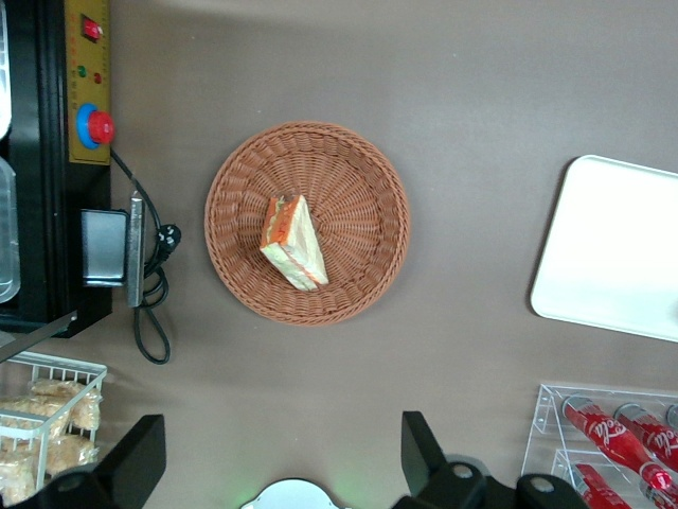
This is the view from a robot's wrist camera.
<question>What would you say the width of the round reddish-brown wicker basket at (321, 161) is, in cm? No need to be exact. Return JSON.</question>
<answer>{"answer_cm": 29}</answer>
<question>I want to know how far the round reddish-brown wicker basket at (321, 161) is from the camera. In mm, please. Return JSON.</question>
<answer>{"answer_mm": 606}</answer>
